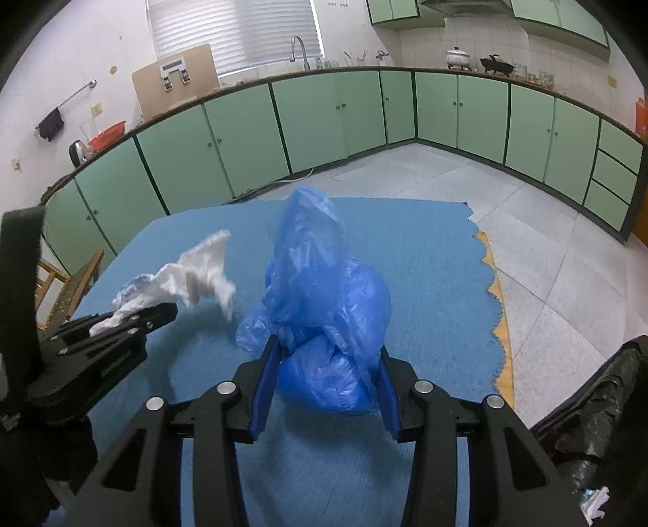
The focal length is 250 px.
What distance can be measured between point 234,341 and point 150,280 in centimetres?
7.9

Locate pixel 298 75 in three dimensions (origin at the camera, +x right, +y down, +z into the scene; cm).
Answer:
(-17.2, -130.1, 122.3)

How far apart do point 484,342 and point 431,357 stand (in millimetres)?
40

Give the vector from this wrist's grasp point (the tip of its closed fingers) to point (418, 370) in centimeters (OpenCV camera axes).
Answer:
(5.7, 2.2, 0.9)

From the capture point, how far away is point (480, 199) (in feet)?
3.95

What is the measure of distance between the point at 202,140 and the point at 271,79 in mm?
578

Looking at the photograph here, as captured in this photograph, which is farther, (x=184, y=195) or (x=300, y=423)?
(x=184, y=195)

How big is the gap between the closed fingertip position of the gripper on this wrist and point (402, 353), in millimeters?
54

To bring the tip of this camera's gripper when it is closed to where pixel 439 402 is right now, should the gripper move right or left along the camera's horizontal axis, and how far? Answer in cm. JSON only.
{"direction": "right", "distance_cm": 3.4}

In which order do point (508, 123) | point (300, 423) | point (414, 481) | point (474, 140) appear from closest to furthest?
point (414, 481) < point (300, 423) < point (508, 123) < point (474, 140)

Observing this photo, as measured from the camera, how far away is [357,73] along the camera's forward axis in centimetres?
139.1

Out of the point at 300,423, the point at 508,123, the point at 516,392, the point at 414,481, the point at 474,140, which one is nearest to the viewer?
the point at 414,481

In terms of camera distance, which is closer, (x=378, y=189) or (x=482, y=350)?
(x=482, y=350)

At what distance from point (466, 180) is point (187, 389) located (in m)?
1.78

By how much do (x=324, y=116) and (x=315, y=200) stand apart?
1.77 m

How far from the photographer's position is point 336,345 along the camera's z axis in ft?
0.31

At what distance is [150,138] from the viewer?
38.88 inches

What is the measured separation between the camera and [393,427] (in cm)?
6.4

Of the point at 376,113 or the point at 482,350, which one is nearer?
the point at 482,350

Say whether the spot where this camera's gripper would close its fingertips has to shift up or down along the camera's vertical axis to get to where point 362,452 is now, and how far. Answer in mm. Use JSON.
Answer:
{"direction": "down", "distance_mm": 59}

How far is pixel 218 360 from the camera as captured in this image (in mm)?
168

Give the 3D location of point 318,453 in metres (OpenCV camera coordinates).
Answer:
(-0.004, 0.099, 0.114)

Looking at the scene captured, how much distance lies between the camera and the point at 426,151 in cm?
187.1

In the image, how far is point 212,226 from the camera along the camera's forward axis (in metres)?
0.32

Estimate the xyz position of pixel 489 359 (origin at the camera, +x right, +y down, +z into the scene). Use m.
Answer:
(0.106, 0.054, 0.129)

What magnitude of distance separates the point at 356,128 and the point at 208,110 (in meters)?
1.11

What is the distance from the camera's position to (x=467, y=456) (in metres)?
0.09
